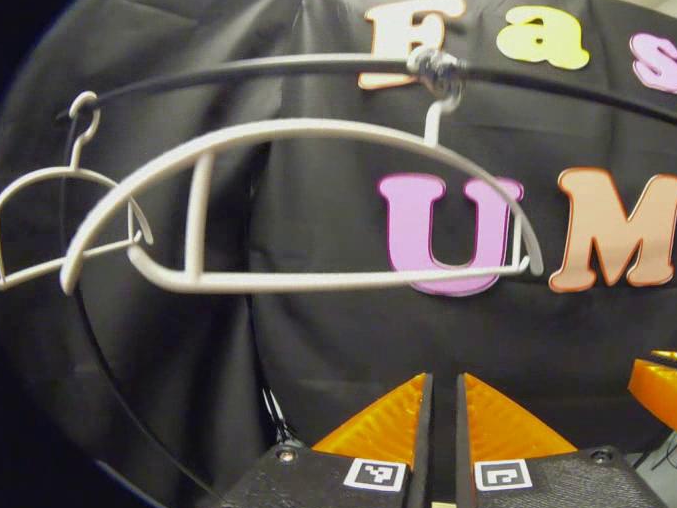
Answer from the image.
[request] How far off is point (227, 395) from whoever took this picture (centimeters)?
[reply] approximately 63.4 cm
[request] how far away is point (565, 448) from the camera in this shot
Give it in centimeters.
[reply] approximately 6.5 cm
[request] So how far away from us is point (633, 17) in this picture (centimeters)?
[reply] approximately 33.7 cm
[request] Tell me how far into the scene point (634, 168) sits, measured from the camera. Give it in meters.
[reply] approximately 0.432 m
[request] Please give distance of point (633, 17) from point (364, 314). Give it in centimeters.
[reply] approximately 116.9 cm
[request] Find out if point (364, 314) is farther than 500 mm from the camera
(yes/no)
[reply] yes
